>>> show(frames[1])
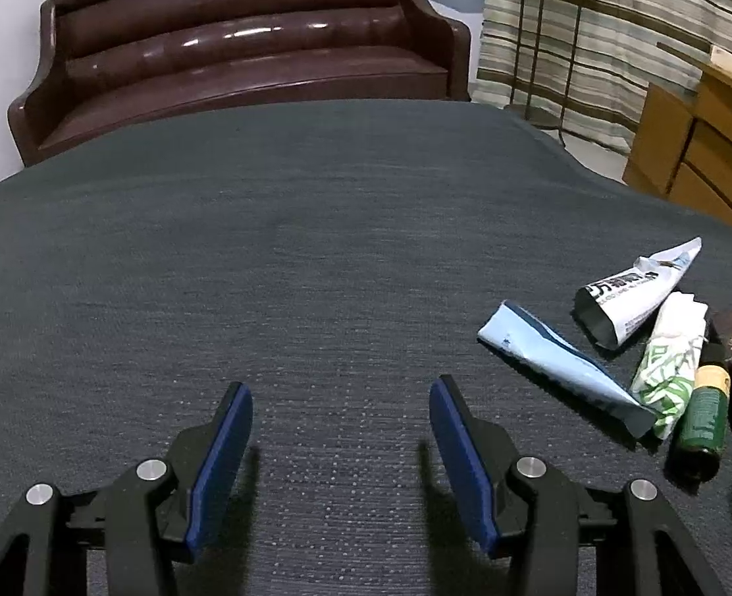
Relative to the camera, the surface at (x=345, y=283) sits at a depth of 203 mm.
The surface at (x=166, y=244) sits 226 mm from the camera.
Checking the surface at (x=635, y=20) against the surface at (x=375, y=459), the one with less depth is the surface at (x=375, y=459).
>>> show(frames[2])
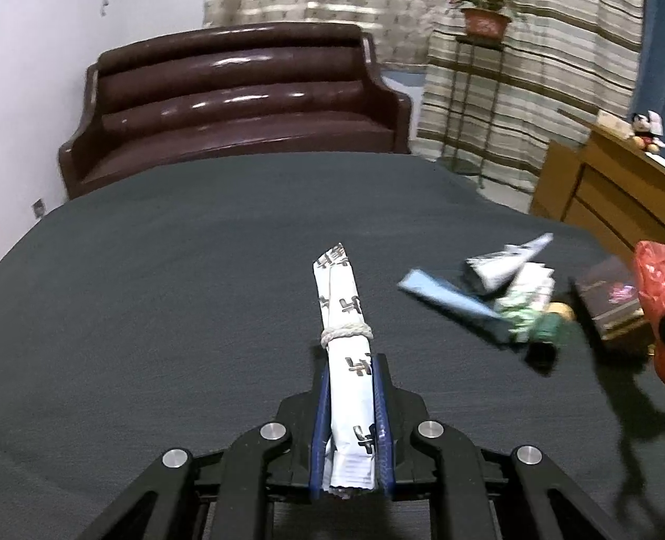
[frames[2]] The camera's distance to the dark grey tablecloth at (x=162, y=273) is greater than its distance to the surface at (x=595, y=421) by 108 mm.
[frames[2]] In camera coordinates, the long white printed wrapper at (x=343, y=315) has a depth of 136 mm.
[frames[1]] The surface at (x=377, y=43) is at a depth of 1643 mm.
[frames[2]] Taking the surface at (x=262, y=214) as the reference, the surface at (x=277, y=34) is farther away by 1267 mm.
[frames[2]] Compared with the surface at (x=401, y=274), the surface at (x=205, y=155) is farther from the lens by 1126 mm.
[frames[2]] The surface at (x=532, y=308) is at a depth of 185 mm.
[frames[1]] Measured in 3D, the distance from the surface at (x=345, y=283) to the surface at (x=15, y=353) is 191 mm.
